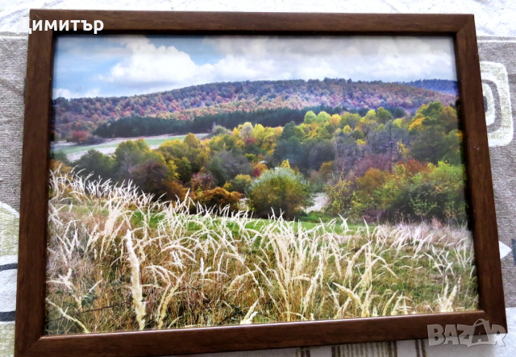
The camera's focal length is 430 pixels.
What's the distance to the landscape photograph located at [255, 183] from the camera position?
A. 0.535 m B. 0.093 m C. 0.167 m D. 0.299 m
D. 0.299 m
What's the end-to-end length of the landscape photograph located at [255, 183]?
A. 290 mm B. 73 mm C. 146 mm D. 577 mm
A. 290 mm
